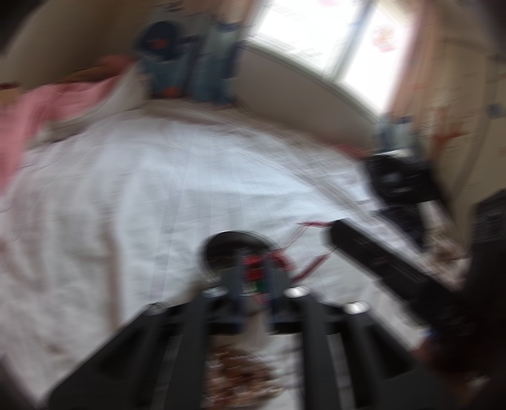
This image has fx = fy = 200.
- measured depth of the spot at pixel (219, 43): 65.3 centimetres
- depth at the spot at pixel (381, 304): 25.2 centimetres
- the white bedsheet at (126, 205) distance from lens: 23.0 centimetres
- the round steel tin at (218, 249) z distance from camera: 23.7 centimetres
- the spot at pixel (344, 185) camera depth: 69.4 centimetres
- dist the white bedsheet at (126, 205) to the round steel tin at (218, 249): 14.2 centimetres
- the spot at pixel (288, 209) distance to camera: 40.9 centimetres
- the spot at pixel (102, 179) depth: 25.1 centimetres
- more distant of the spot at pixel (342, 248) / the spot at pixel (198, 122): The spot at pixel (198, 122)
